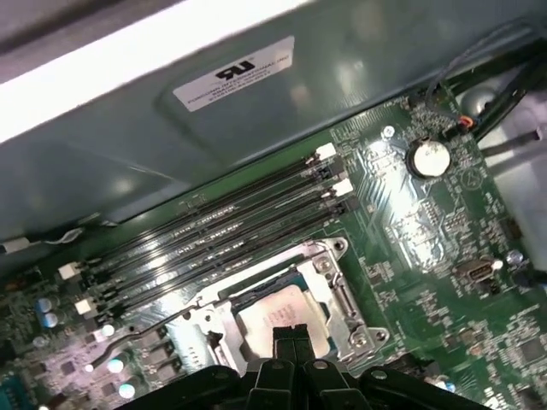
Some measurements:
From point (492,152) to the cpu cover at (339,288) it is 0.127 m.
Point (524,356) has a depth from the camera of 0.190 m.
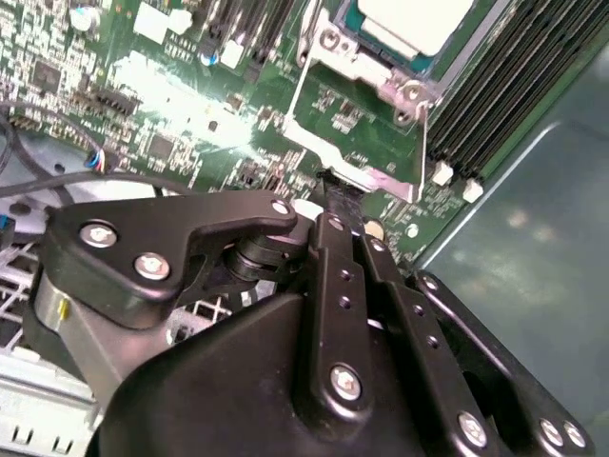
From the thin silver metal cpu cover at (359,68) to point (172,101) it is 0.091 m.
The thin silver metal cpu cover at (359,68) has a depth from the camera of 0.172 m.
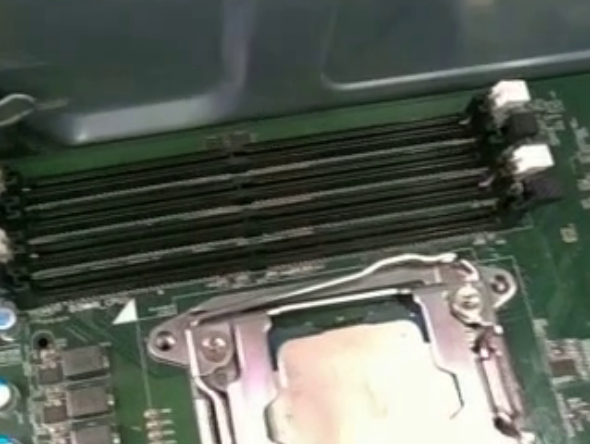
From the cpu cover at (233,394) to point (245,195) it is 0.057 m.
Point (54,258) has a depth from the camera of 0.194 m.
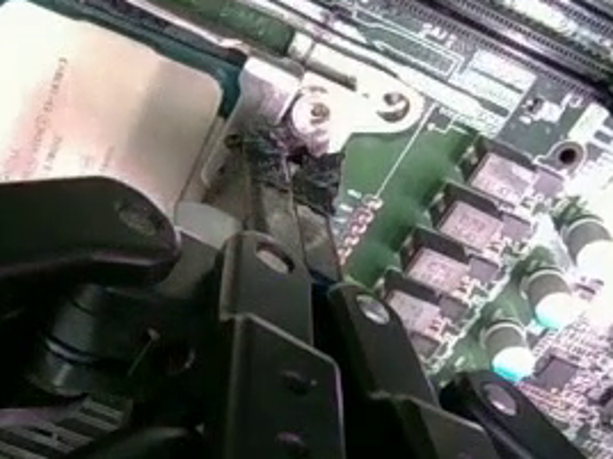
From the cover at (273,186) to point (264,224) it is 0.014 m.
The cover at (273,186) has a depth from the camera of 0.152 m.
